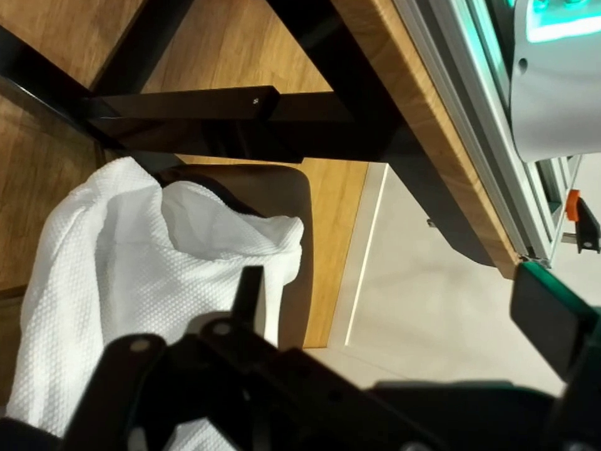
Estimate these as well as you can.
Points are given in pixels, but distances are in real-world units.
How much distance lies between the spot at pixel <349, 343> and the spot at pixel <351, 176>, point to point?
Around 64.8 centimetres
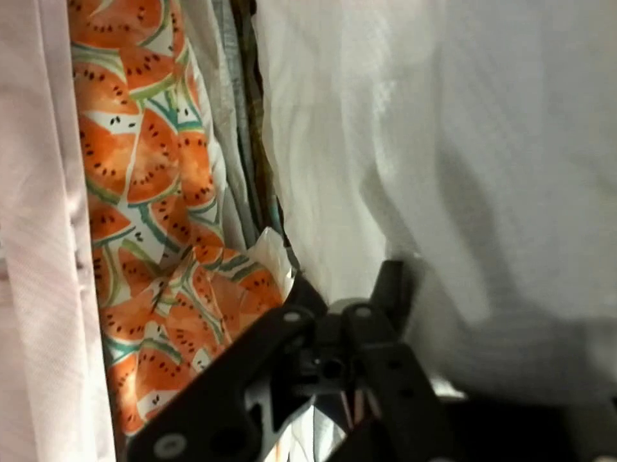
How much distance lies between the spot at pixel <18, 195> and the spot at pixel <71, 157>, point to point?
Around 3.6 centimetres
